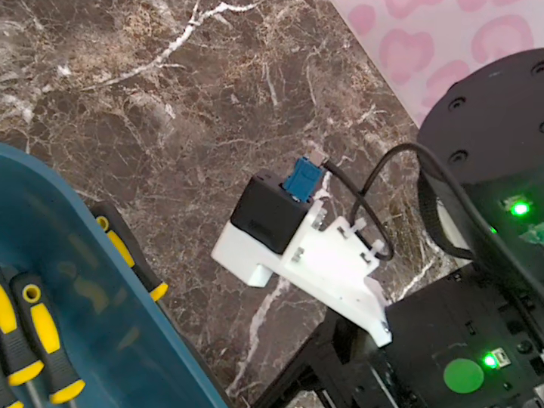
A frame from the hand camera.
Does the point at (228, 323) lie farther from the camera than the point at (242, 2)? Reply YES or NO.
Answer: NO.
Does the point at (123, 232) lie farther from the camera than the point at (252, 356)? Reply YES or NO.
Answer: NO.
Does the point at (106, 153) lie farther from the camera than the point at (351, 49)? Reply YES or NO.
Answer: NO.
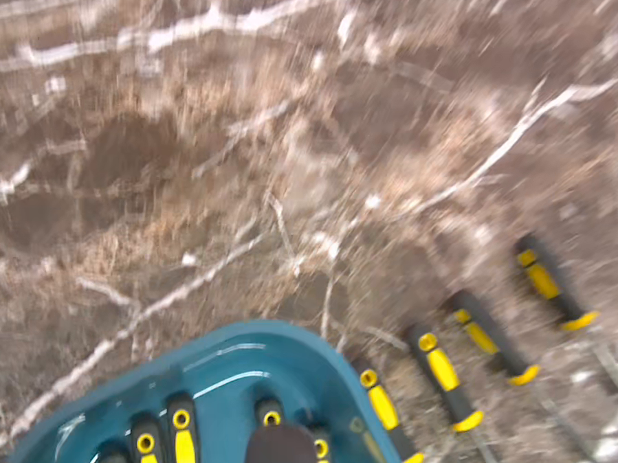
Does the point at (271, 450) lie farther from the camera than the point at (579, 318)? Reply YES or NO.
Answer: NO.
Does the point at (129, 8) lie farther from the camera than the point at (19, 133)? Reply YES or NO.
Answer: YES.
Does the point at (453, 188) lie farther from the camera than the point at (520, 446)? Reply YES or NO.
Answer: YES.
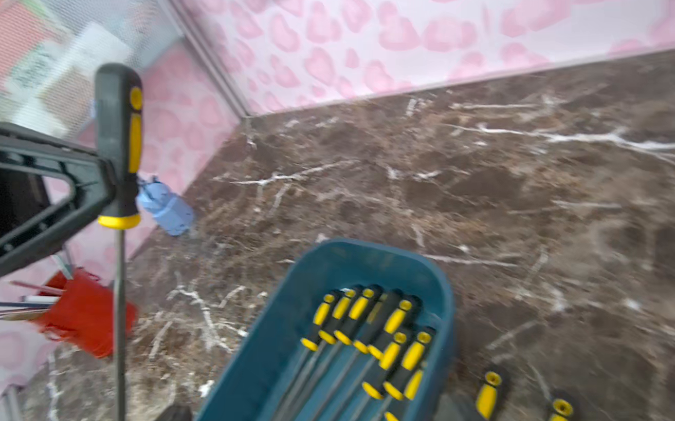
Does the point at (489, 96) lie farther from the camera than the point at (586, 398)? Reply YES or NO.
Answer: YES.
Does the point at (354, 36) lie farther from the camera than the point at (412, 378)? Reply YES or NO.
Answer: YES.
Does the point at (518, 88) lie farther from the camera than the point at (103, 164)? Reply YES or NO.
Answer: YES.
